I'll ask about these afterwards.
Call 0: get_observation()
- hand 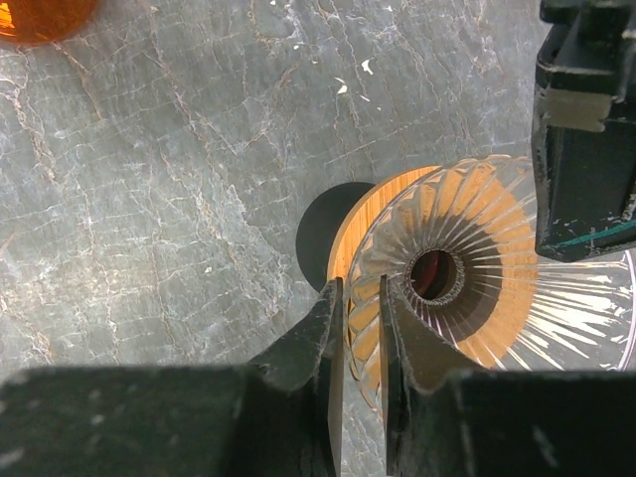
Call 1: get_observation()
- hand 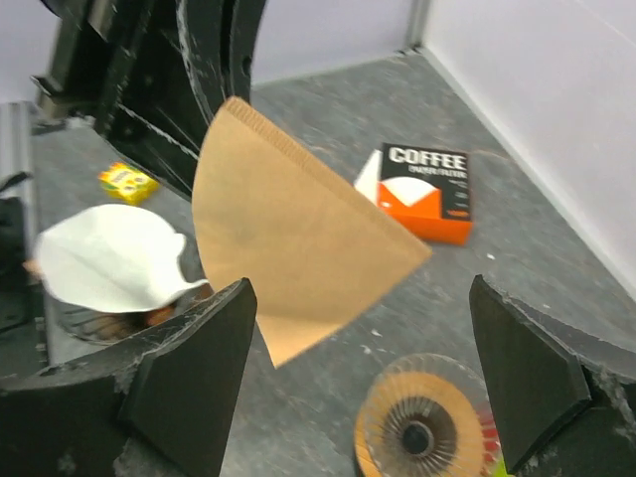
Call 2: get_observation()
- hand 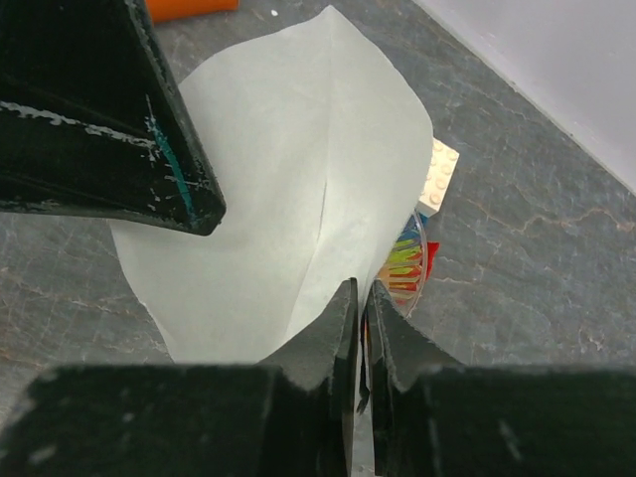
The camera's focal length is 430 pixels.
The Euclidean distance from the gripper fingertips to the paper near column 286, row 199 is 1.6 inches.
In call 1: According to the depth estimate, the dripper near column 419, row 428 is 13.5 inches from the camera.
